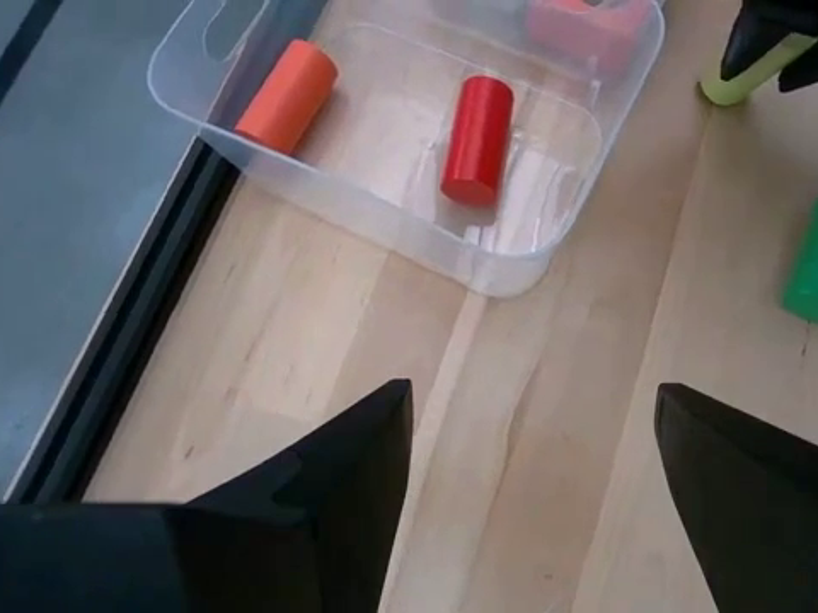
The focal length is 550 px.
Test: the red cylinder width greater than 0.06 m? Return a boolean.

False

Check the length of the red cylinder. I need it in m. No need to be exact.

0.06

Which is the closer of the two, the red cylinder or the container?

red cylinder

